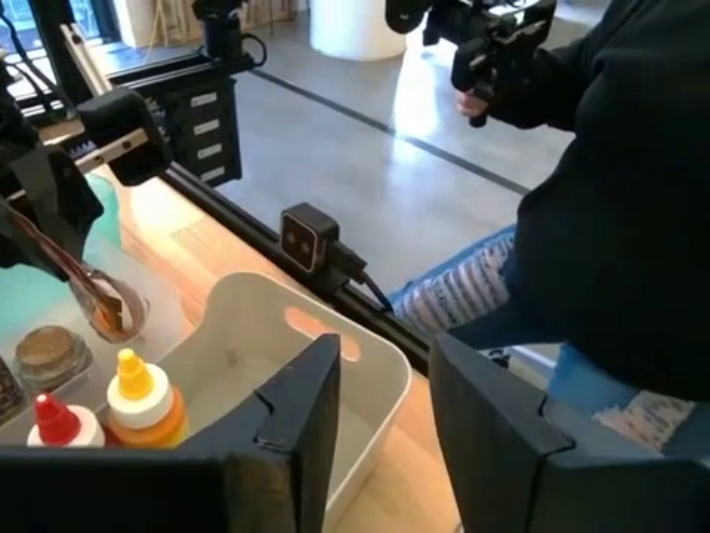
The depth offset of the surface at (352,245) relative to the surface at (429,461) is 139.5 cm.
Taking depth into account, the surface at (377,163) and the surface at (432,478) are 195.4 cm apart.
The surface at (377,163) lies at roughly 215.9 cm from the camera.
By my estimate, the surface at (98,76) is 58.1 cm from the camera.
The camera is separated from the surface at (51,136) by 58.4 cm.
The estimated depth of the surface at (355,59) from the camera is 320.9 cm.
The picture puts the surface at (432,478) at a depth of 29.8 cm.
